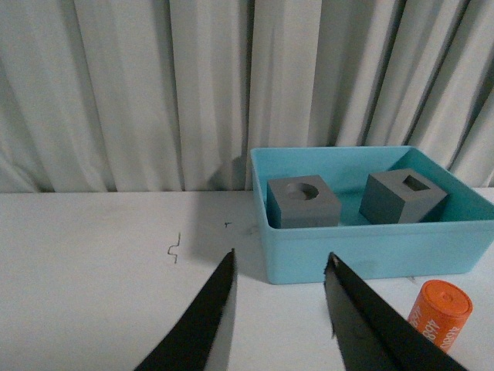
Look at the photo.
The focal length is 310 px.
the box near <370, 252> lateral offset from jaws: 15 cm right
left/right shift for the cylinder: 18 cm right
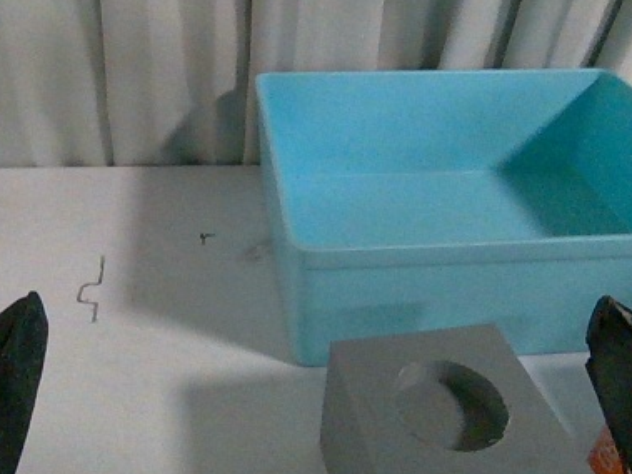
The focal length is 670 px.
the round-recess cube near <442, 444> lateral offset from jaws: 8 cm right
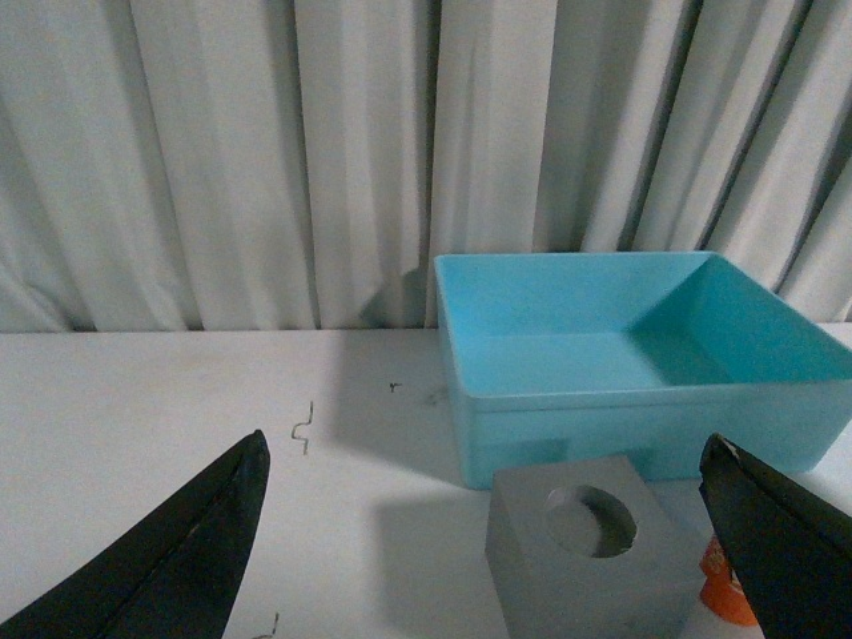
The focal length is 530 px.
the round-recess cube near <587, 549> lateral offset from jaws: 8 cm right
